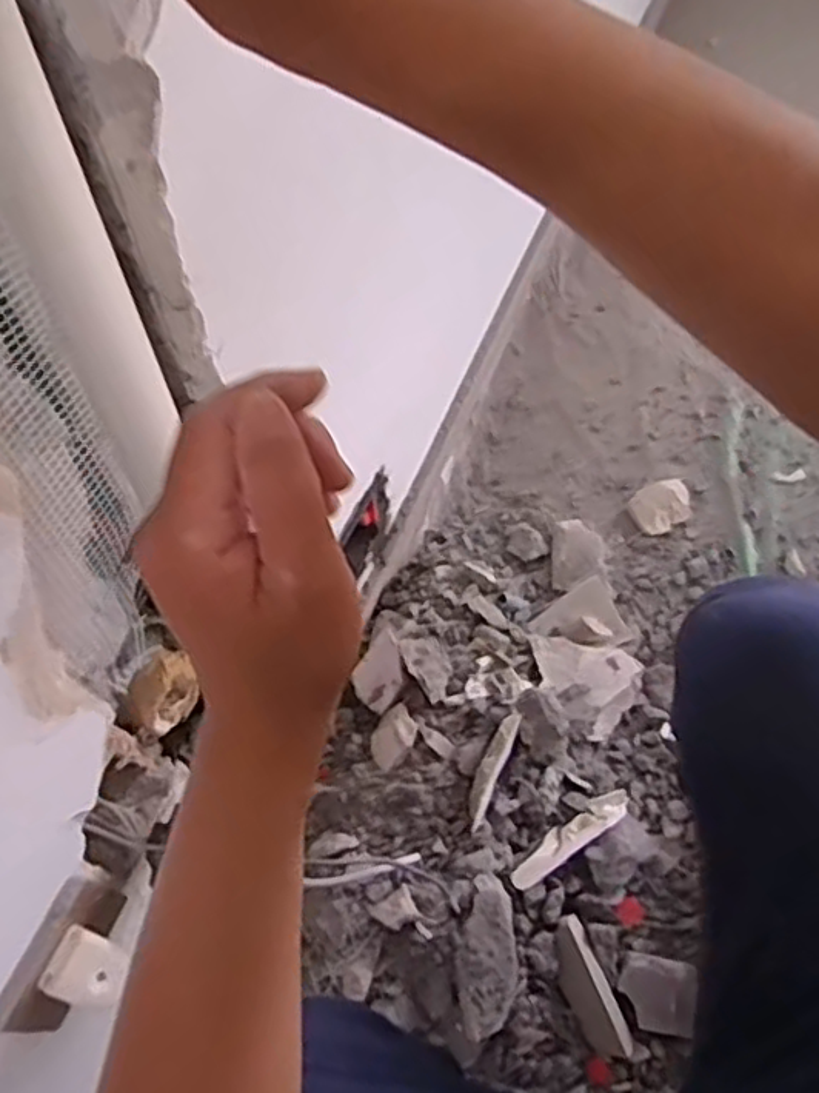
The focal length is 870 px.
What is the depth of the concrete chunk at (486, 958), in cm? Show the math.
Opposite edges: (485, 874), (484, 1042)
Physical size ≈ 15.1 cm
Apparent size = sqrt((485 - 484)^2 + (1042 - 874)^2) = 168 px
Distance from the camera = focal length * physical size / apparent size = 870 * 15.1 / 168 = 78.2 cm
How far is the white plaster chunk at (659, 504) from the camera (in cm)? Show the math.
Opposite edges: (634, 524), (688, 489)
Physical size ≈ 7.9 cm
Apparent size = sqrt((688 - 634)^2 + (524 - 489)^2) = 64 px
Distance from the camera = focal length * physical size / apparent size = 870 * 7.9 / 64 = 107.4 cm
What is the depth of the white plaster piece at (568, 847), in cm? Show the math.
Opposite edges: (510, 882), (626, 794)
Physical size ≈ 14.2 cm
Apparent size = sqrt((626 - 510)^2 + (882 - 794)^2) = 146 px
Distance from the camera = focal length * physical size / apparent size = 870 * 14.2 / 146 = 84.6 cm
